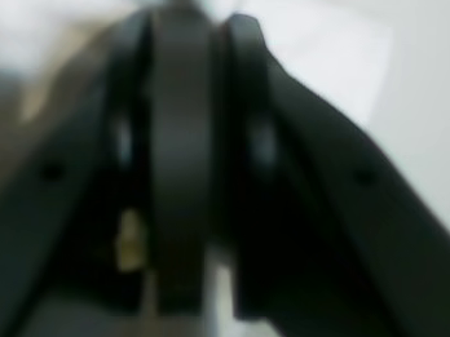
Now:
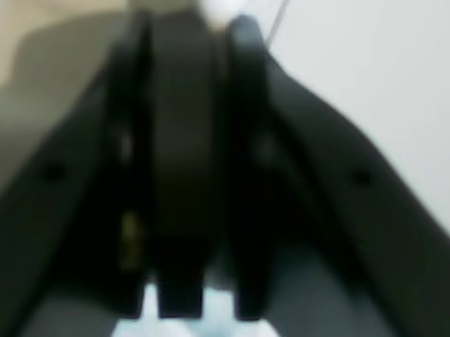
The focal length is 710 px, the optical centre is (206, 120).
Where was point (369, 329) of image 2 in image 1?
on the gripper
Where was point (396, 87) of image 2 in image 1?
out of view
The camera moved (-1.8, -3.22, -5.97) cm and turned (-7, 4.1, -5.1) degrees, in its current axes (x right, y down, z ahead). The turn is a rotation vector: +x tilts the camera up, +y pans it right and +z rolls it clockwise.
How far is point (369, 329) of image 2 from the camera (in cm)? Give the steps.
In image 1: it moves with the camera, so can't triangulate
Estimated depth ~ 6.7 cm
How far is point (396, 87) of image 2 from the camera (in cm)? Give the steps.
In image 1: out of view, so can't triangulate
Estimated depth ~ 20.9 cm
